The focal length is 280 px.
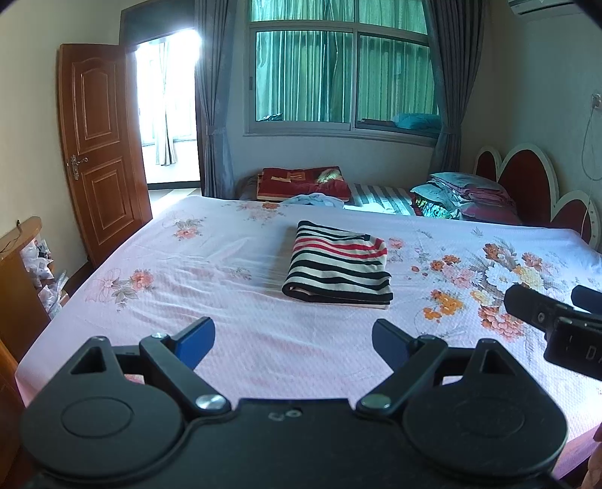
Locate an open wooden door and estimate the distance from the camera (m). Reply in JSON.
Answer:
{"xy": [99, 161], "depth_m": 1.847}

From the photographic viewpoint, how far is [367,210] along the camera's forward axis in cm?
175.3

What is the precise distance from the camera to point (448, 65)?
5.286 ft

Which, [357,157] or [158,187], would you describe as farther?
[158,187]

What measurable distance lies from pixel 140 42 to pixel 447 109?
2.779m

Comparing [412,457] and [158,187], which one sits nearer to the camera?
[412,457]

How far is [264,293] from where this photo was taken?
571 millimetres

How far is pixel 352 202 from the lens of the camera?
185.9 cm

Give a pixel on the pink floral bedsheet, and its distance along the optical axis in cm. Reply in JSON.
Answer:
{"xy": [233, 286], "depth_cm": 58.5}

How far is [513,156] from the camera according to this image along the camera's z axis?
148.1 cm

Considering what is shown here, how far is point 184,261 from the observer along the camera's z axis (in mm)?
645

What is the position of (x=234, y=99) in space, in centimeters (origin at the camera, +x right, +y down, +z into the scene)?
(-49.3, -126.5, 199.7)

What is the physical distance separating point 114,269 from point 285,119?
2.083 metres

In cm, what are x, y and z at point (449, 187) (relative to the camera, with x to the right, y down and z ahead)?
(94.0, -41.5, 148.7)

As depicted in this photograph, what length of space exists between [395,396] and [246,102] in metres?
2.390

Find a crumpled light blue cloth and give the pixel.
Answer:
[314,201]

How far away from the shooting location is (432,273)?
64.4cm

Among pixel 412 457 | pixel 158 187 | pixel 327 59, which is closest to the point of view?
pixel 412 457

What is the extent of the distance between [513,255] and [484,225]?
0.228m

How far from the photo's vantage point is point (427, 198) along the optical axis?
1.643 metres

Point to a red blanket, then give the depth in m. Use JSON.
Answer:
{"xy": [301, 182], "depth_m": 1.936}

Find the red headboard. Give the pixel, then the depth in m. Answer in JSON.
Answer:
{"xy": [526, 187], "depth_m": 1.370}

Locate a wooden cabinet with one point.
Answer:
[19,270]
